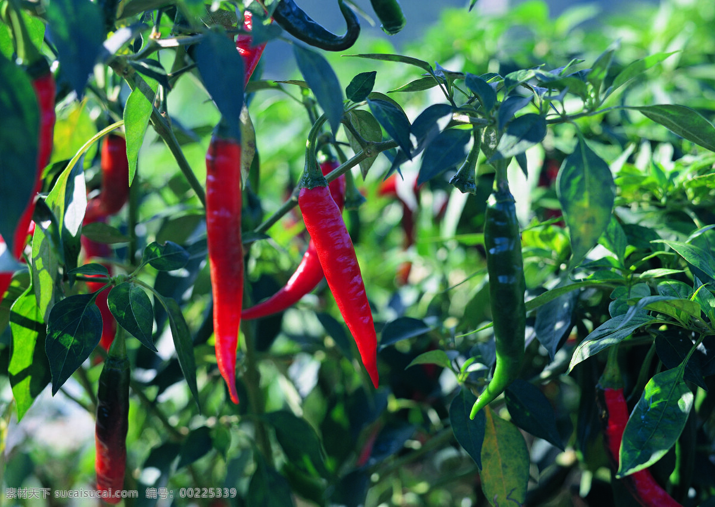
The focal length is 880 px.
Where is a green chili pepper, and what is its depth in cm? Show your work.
Pixel: (503, 292)
Opposite edges: (503, 181), (503, 391)
Apparent size = 391 - 181 = 210 px
Actual size ≈ 9.3 cm
Distance from the camera = focal length * actual size / apparent size = 880 * 9.3 / 210 = 39.0 cm
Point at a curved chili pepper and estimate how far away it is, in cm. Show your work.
Pixel: (225, 249)
Opposite edges: (221, 136), (233, 402)
Apparent size = sqrt((233 - 221)^2 + (402 - 136)^2) = 266 px
Actual size ≈ 12.1 cm
Distance from the camera = focal length * actual size / apparent size = 880 * 12.1 / 266 = 40.0 cm
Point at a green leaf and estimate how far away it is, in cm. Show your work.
Pixel: (27, 352)
Opposite edges: (21, 418), (27, 289)
Apparent size = sqrt((27 - 21)^2 + (418 - 289)^2) = 129 px
Actual size ≈ 6.5 cm
Distance from the camera = focal length * actual size / apparent size = 880 * 6.5 / 129 = 44.3 cm
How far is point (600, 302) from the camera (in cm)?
50.4
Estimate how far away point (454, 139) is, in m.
0.382
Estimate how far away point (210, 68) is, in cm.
33.8
